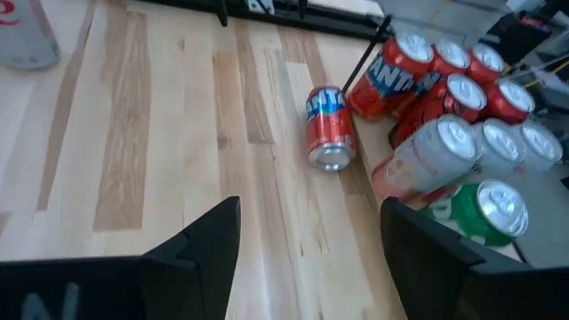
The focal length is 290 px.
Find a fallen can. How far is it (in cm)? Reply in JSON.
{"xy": [326, 138], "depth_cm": 38.5}
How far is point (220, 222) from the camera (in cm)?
7.9
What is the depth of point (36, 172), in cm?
30.6
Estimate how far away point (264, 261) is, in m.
0.331
